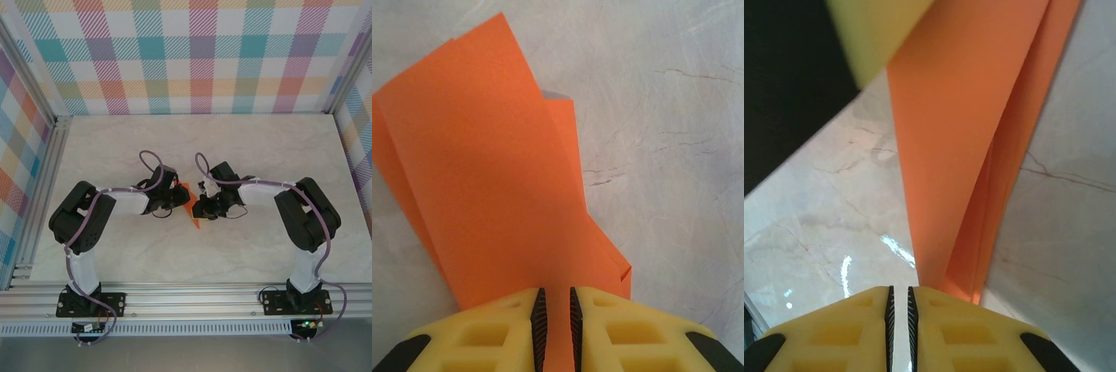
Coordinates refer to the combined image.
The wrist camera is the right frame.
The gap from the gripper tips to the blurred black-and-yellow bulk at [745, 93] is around 7.1 cm.
